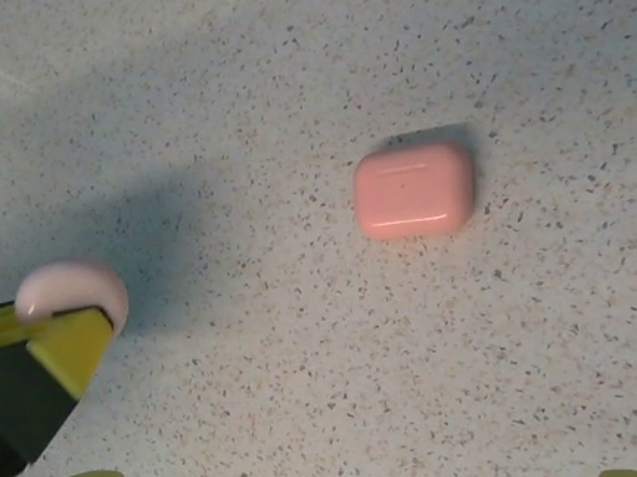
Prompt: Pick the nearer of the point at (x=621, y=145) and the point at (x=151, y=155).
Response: The point at (x=621, y=145)

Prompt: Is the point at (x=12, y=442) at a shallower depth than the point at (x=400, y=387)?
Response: Yes

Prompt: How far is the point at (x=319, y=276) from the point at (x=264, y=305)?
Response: 39 mm

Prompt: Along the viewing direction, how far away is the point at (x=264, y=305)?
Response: 331 mm

